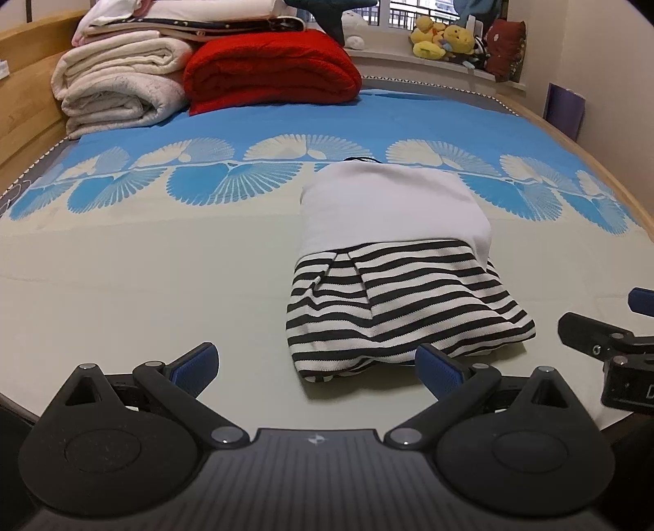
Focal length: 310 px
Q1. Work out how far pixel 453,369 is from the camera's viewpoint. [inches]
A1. 4.2 inches.

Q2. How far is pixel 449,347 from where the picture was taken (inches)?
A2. 9.8 inches.

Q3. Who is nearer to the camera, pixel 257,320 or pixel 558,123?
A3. Pixel 257,320.

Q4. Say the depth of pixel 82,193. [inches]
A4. 21.4 inches.

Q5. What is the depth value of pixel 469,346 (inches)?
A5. 10.0 inches.

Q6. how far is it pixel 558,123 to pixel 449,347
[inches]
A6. 60.4 inches.

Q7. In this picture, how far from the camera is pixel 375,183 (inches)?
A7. 13.7 inches.

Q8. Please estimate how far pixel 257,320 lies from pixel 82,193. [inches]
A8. 23.6 inches.

